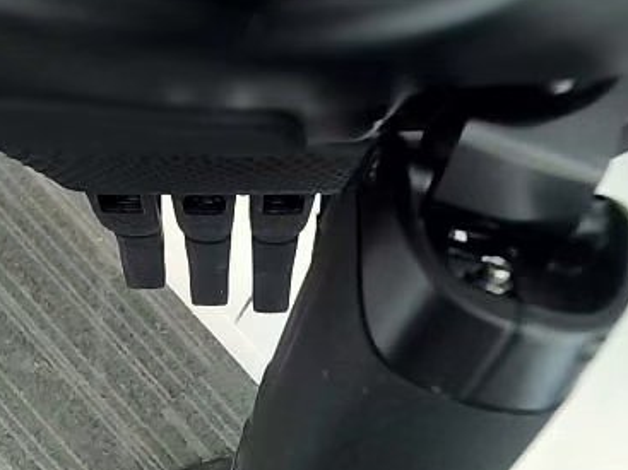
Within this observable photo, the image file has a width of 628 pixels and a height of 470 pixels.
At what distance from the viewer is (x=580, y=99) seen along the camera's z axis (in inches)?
2.38

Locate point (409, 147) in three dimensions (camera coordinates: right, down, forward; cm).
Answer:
(1.1, -1.0, 6.4)

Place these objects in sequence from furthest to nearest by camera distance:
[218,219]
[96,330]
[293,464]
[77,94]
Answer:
[96,330], [218,219], [293,464], [77,94]

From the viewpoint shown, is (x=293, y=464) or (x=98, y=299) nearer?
(x=293, y=464)

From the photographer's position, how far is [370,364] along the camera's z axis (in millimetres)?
64

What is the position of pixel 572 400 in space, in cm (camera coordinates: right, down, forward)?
(11.3, 7.4, 23.8)

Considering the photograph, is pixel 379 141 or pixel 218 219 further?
pixel 218 219

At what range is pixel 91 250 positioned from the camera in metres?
0.580

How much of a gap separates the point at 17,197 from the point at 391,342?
62.6cm

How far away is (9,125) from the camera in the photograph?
0.190ft

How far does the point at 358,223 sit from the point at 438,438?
0.029 meters

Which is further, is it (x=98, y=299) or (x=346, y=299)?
(x=98, y=299)

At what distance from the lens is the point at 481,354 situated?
0.059 m

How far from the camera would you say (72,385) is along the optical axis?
0.524 metres

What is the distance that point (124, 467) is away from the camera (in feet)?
1.683

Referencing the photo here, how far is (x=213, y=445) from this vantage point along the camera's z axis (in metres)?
0.550

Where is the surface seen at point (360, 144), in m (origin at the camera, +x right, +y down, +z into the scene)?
(0.006, -0.012, 0.072)

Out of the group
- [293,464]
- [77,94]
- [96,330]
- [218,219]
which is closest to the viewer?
[77,94]

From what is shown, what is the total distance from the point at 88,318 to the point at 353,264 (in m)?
0.560

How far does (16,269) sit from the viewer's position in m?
0.546

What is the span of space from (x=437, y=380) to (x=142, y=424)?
0.548m

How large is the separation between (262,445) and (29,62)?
6.5 cm

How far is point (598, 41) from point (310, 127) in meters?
0.029
